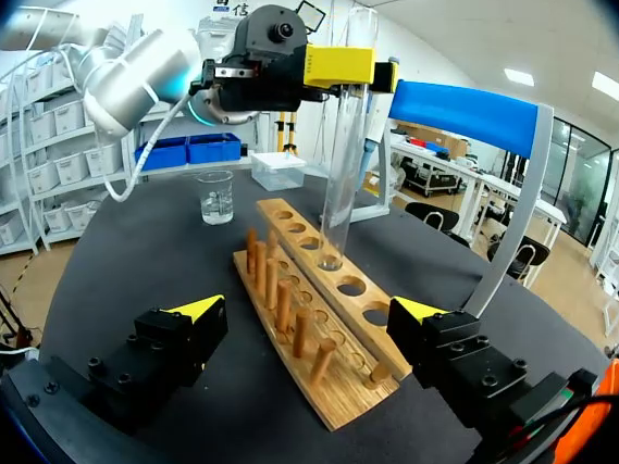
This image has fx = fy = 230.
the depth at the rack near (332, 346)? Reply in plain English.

The camera is 12.7 centimeters from the rack near (332, 346).

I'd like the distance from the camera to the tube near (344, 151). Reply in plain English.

Depth: 13.5 centimeters.

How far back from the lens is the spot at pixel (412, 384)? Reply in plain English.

Around 16.2 centimeters.

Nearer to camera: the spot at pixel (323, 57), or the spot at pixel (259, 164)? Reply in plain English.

The spot at pixel (323, 57), by the look of it.

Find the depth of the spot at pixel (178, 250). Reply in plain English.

30.5 centimeters or so.

